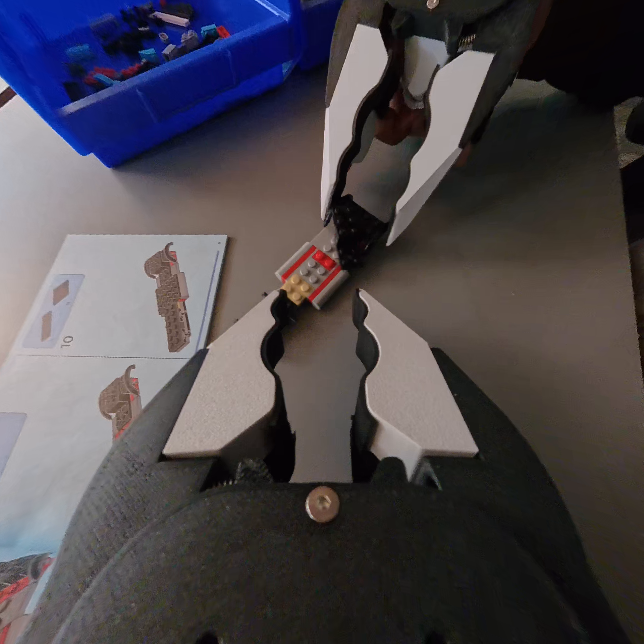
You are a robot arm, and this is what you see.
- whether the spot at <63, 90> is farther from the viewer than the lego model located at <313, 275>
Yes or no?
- yes
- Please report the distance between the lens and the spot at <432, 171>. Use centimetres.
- about 15.4 centimetres
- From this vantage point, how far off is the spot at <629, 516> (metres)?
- about 0.130 metres
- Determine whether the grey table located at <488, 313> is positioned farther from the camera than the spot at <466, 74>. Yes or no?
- yes
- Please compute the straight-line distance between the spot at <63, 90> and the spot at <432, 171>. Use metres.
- about 0.378 metres
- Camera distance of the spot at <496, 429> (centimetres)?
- about 6.8 centimetres
